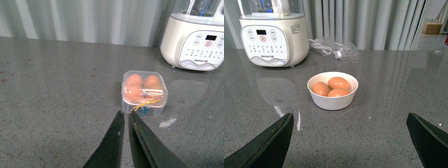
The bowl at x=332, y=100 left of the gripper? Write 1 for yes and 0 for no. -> 1
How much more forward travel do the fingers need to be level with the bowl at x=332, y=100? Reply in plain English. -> About 15.7 cm along the axis.
